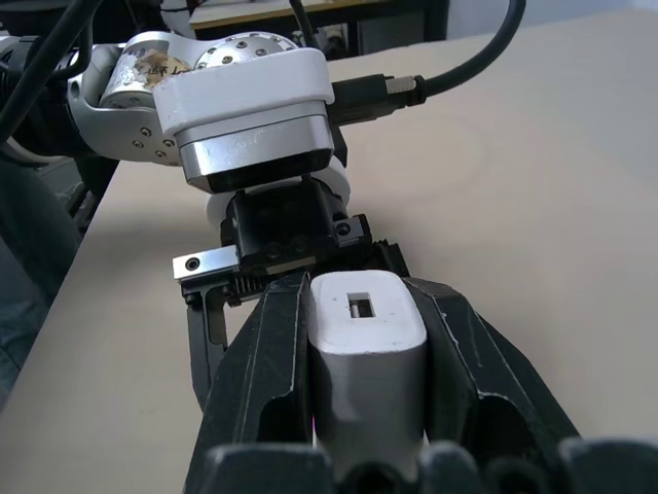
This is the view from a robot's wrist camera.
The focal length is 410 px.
the depth at point (188, 284)? 15.1 centimeters
How much distance separates the camera from point (126, 159)? 23.1 centimeters
Point (126, 159) to the white charger at (368, 356), how far? 21.3 centimeters
Is it the case that the white charger at (368, 356) is closer to the camera than point (200, 43)? Yes or no? yes
In this picture, how far from the camera is point (382, 328)? 7.4 centimeters
Assess if point (217, 166) is at a larger distance from the camera than point (490, 381). Yes or no? yes
Find the distance between point (200, 43) and point (217, 166). 13.3 centimeters
